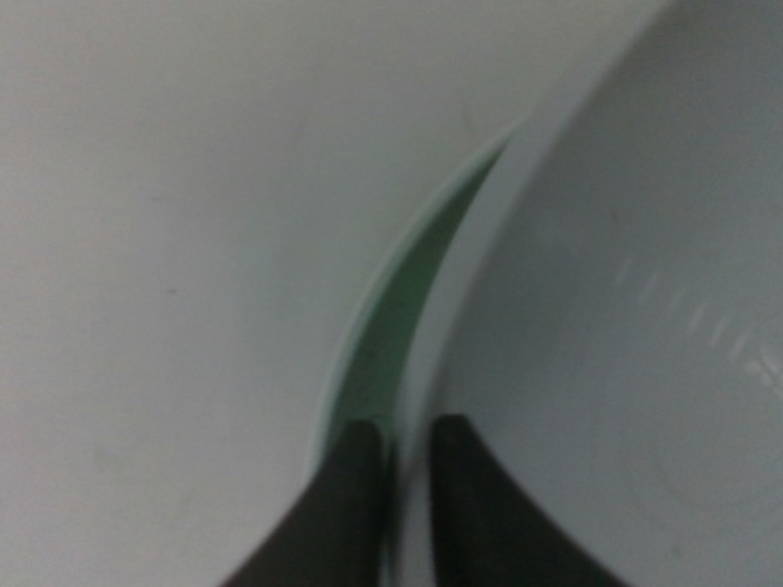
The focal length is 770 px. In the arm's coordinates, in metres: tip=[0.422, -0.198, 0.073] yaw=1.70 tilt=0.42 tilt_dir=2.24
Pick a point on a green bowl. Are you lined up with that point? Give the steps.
Green bowl: at (392, 307)
Where the gripper would land: (317, 394)
Error right in the picture ~ 0.016 m
Error up in the picture ~ 0.018 m
Picture right, in the arm's axes = (cos(yaw), sin(yaw)) = (cos(1.70), sin(1.70)) = (-0.129, 0.992)
Picture up, in the arm's axes = (-sin(yaw), cos(yaw)) = (-0.992, -0.129)
Move = error right * picture right + error up * picture up = 0.016 * (-0.129, 0.992) + 0.018 * (-0.992, -0.129) = (-0.020, 0.014) m
Goal = tip + move = (0.422, -0.198) + (-0.020, 0.014) = (0.402, -0.184) m
Length of the move = sqrt((-0.020)**2 + 0.014**2) = 0.024 m
Lined up (within 0.02 m)? 0.024 >= 0.02, so no
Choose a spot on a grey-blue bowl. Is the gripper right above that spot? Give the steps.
Grey-blue bowl: at (690, 315)
Where the gripper would land: (317, 394)
Error right in the picture ~ 0.074 m
Error up in the picture ~ 0.016 m
Picture right, in the arm's axes = (cos(yaw), sin(yaw)) = (cos(1.70), sin(1.70)) = (-0.129, 0.992)
Picture up, in the arm's axes = (-sin(yaw), cos(yaw)) = (-0.992, -0.129)
Move = error right * picture right + error up * picture up = 0.074 * (-0.129, 0.992) + 0.016 * (-0.992, -0.129) = (-0.025, 0.071) m
Goal = tip + move = (0.422, -0.198) + (-0.025, 0.071) = (0.397, -0.127) m
Length of the move = sqrt((-0.025)**2 + 0.071**2) = 0.075 m
Lined up (within 0.02 m)? 0.075 >= 0.02, so no
